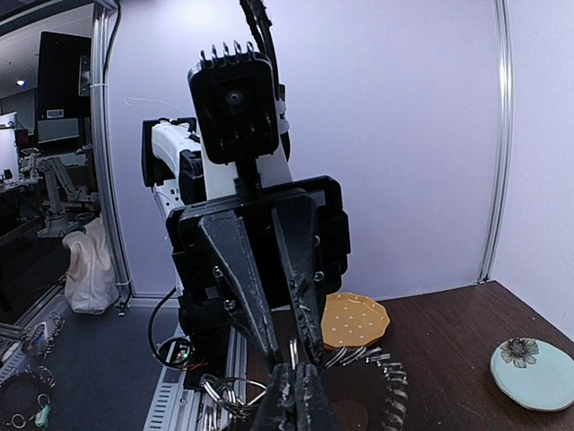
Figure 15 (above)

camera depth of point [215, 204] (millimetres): 163
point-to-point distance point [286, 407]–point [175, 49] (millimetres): 678
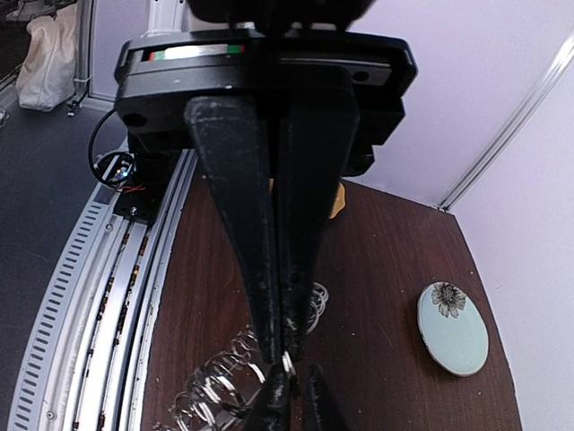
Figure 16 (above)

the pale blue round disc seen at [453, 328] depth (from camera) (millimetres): 505
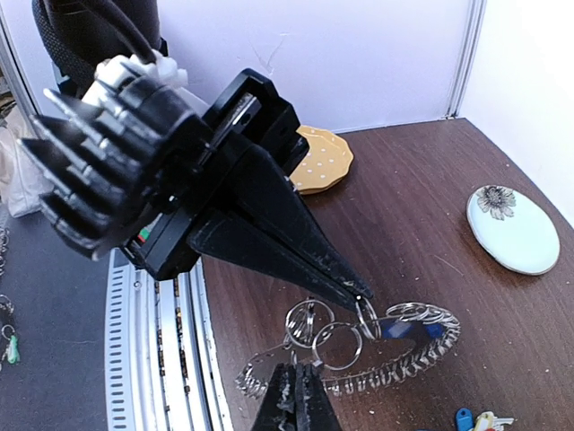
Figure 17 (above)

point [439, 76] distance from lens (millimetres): 678
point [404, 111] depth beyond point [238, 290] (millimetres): 336
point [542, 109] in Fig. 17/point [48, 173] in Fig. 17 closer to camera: point [48, 173] in Fig. 17
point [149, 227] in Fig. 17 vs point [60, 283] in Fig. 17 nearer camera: point [149, 227] in Fig. 17
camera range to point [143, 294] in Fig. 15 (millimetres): 698
